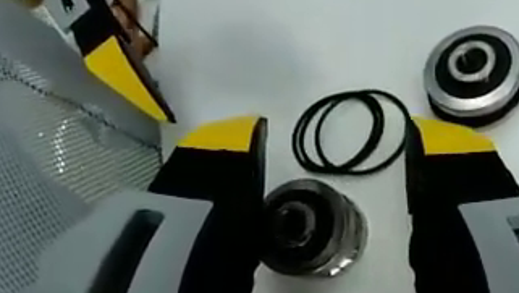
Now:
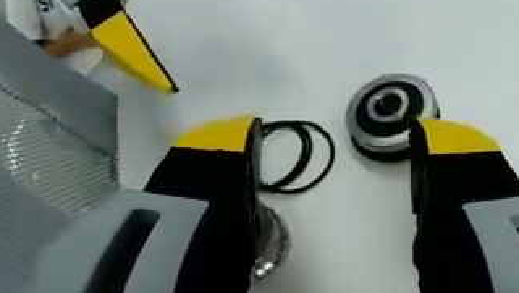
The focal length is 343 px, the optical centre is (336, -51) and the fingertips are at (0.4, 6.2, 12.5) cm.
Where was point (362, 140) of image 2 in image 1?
[445, 104]
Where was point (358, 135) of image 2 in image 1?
[439, 98]
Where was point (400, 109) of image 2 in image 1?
[486, 65]
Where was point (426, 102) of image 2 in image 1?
[513, 57]
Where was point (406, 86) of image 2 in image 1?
[490, 39]
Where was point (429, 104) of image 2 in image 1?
[517, 59]
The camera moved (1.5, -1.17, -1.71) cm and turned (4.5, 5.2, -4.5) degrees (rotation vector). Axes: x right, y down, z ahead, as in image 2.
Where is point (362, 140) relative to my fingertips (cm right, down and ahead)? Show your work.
In image 1: (445, 104)
Lens distortion: too large to triangulate
Depth by eye ≈ 13.1 cm
Right of the camera ≈ 1.1 cm
Down from the camera ≈ 8.2 cm
From the fingertips = (right, down, depth) − fingertips = (1.1, 8.2, 13.1) − (0.4, 6.2, 12.5) = (0.7, 2.0, 0.6) cm
Between the fingers? no
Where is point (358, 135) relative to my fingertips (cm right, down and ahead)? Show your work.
In image 1: (439, 98)
Lens distortion: too large to triangulate
Depth by eye ≈ 13.3 cm
Right of the camera ≈ 0.9 cm
Down from the camera ≈ 8.0 cm
From the fingertips = (right, down, depth) − fingertips = (0.9, 8.0, 13.3) − (0.4, 6.2, 12.5) = (0.5, 1.8, 0.8) cm
Between the fingers? no
